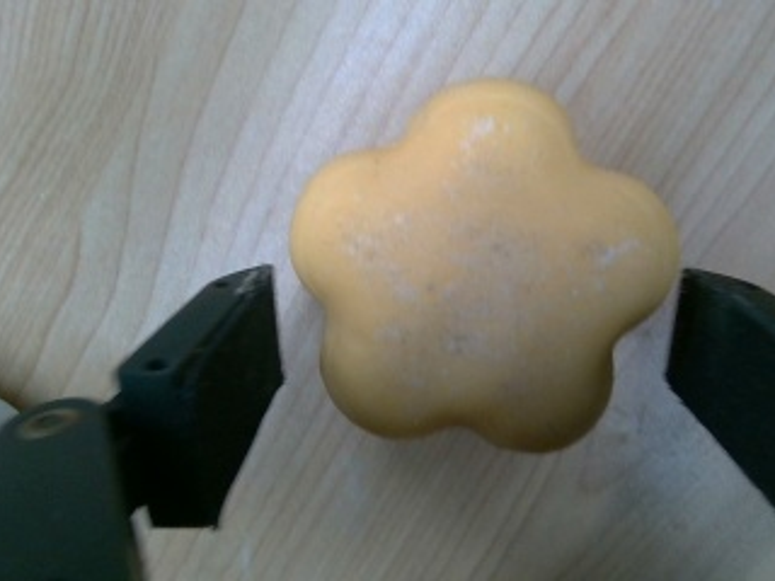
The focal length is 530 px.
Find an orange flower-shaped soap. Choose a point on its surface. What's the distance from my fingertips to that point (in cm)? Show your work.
Where the fingertips would meet: pixel (468, 300), depth ≈ 11.2 cm
Orange flower-shaped soap: pixel (483, 250), depth ≈ 7.7 cm
Forward = object depth − fingertip depth = 7.7 − 11.2 = -3.5 cm
Right of the fingertips ≈ -0.1 cm
Down from the fingertips ≈ -0.8 cm
Distance = √(forward² + right² + down²) = √((-3.5)² + (-0.1)² + (-0.8)²) = 3.6 cm
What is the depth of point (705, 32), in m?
0.100
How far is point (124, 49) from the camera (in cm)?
10.9
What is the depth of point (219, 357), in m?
0.070
